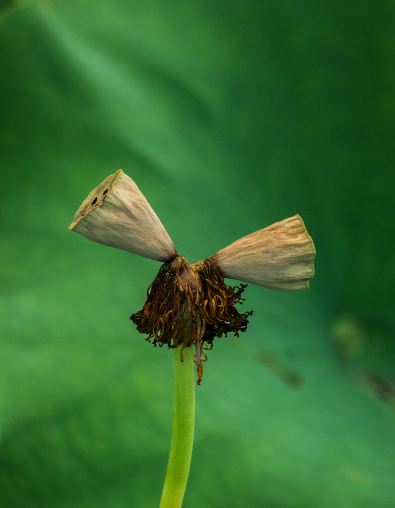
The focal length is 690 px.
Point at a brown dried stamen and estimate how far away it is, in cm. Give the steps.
Position in the image: (190, 307)
Endpoints: (130, 316), (251, 311)
Size in pixels = √((251 - 130)² + (316 - 311)²) = 121 px
True size ≈ 4.8 cm
Depth = focal length × true size / size in pixels = 690 × 4.8 / 121 = 27.4 cm
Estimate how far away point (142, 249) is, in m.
0.259
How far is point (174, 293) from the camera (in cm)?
27.0
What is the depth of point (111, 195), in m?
0.247
